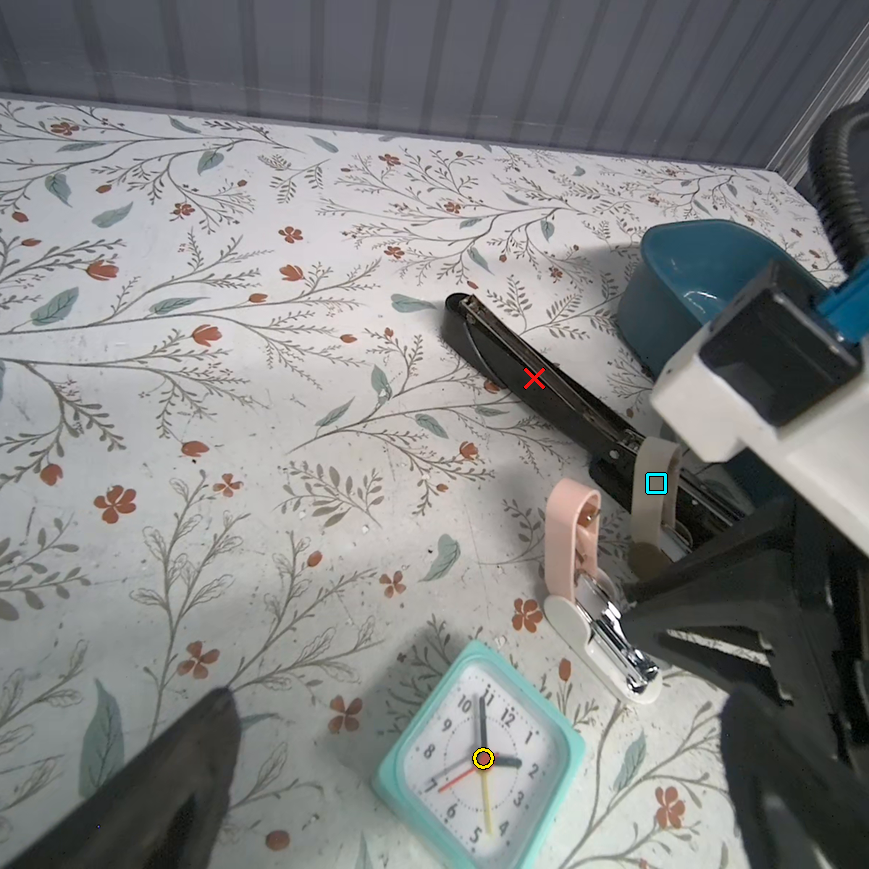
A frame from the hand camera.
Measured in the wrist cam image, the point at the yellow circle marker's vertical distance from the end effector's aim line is nine centimetres down.
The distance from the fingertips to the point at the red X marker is twenty-three centimetres.
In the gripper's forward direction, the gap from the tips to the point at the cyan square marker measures fourteen centimetres.
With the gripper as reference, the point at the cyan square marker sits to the right.
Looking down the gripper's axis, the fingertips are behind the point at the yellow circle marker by five centimetres.
